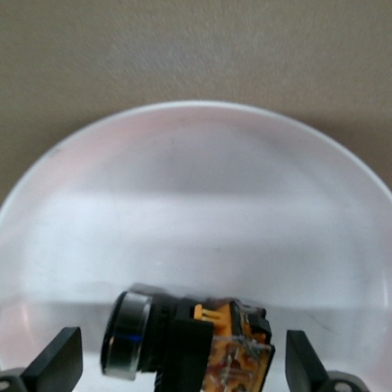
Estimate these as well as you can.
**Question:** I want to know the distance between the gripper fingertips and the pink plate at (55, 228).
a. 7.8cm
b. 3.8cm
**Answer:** a

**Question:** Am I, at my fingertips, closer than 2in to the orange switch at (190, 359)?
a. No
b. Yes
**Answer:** b

